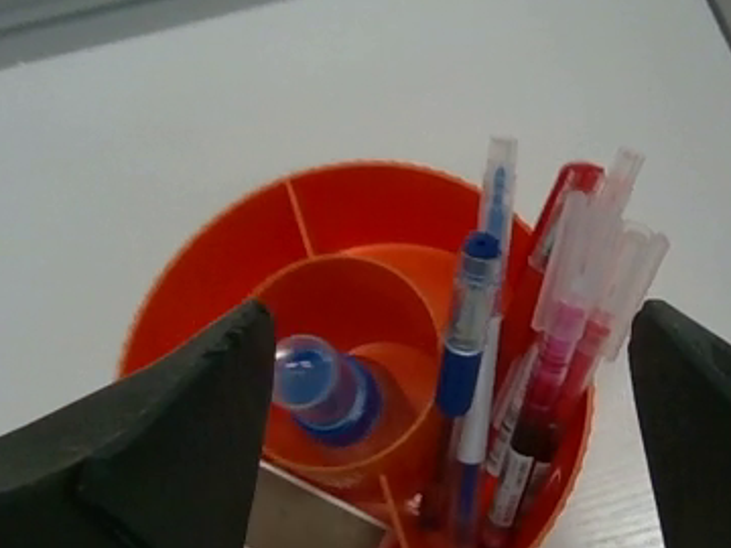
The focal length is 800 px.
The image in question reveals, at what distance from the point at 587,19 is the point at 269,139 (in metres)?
0.173

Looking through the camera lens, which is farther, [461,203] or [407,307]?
[461,203]

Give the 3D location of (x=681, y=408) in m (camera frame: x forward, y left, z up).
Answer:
(0.112, -0.045, -0.019)

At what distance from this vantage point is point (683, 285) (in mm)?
334

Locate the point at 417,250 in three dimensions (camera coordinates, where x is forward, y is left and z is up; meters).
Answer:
(0.290, -0.019, 0.009)

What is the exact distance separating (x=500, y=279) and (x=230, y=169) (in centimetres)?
24.6

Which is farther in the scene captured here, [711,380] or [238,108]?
[238,108]

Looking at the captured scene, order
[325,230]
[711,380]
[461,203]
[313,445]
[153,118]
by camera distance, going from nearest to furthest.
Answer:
[711,380] < [313,445] < [461,203] < [325,230] < [153,118]

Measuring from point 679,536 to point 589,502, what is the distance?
20.7cm

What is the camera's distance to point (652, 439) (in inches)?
5.10

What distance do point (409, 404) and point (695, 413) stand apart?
0.441 feet

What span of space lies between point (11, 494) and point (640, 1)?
0.395m

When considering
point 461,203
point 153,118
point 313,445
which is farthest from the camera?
point 153,118

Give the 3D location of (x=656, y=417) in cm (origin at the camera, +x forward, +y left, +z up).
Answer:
(12.7, -4.7, -2.3)

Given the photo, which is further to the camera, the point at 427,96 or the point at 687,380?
the point at 427,96

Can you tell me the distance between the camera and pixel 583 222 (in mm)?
204

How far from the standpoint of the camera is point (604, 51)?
38.2cm

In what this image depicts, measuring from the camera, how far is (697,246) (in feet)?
1.112

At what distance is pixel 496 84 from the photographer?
38.7 centimetres

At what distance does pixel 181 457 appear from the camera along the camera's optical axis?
104mm

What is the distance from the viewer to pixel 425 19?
1.340ft

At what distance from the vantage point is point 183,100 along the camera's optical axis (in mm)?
414
